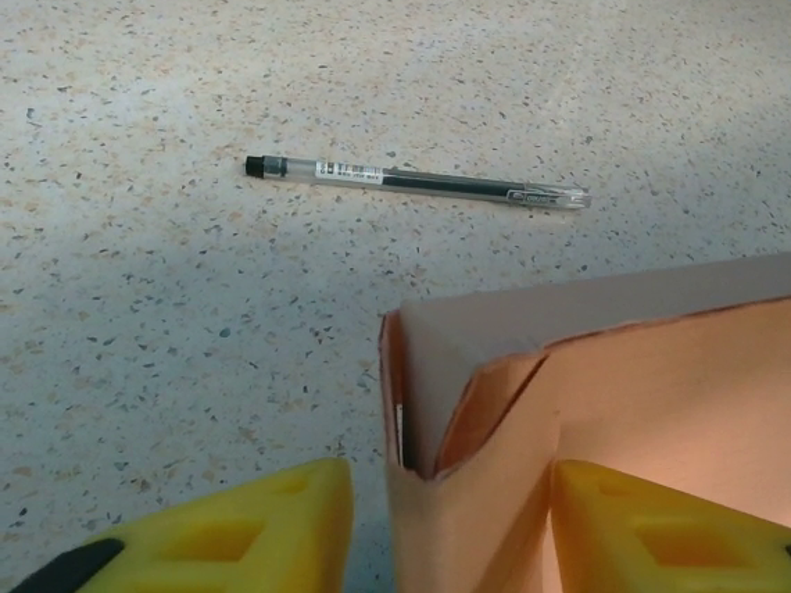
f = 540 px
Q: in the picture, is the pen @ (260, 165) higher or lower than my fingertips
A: higher
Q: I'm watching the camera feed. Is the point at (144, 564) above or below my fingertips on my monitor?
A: below
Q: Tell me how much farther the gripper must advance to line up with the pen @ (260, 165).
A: roughly 5.3 in
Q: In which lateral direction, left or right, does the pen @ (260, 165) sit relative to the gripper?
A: left
